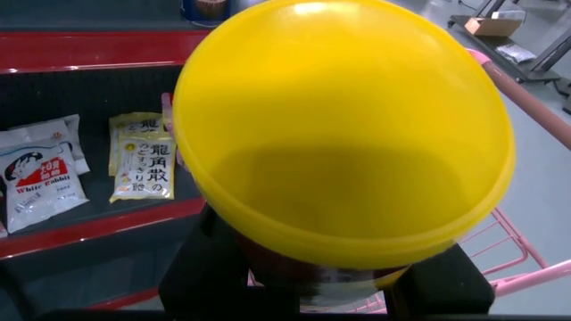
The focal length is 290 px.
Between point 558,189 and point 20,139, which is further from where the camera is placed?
point 558,189

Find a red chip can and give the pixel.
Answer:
(344, 133)

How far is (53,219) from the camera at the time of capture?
1.943 ft

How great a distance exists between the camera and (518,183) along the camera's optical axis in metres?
1.747

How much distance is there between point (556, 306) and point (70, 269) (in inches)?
78.06

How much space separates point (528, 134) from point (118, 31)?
2578mm

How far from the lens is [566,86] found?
7.786ft

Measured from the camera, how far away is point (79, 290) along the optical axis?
34.00 inches

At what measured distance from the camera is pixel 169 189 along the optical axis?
0.664 m

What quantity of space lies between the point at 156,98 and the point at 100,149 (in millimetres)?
187

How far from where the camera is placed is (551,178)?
1.834 metres

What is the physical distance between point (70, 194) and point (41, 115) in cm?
24.5

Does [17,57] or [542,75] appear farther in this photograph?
[542,75]

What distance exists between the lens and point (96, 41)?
1.060ft

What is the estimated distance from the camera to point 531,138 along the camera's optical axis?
6.643ft

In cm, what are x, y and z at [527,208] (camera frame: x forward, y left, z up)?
(166.4, -140.5, -25.8)

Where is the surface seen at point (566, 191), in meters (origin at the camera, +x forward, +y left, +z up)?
(1.803, -1.764, -0.173)

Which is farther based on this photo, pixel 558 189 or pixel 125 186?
pixel 558 189
